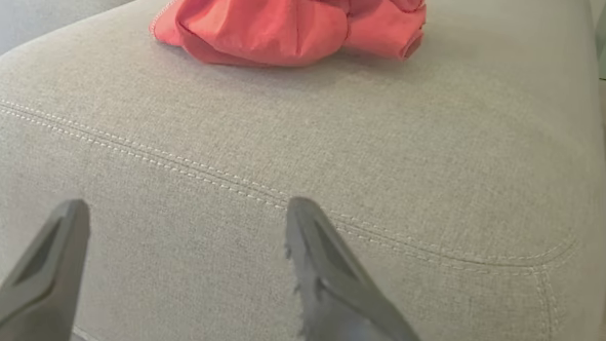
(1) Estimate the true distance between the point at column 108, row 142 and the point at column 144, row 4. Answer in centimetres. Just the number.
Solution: 26.4
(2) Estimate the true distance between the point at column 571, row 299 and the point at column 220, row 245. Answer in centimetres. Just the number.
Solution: 20.8
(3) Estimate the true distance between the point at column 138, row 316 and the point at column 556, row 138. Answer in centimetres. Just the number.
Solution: 34.0
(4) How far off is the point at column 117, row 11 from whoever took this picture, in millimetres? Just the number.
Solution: 529
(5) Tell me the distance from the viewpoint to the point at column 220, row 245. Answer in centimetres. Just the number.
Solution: 33.3
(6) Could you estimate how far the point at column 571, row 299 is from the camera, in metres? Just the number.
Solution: 0.323
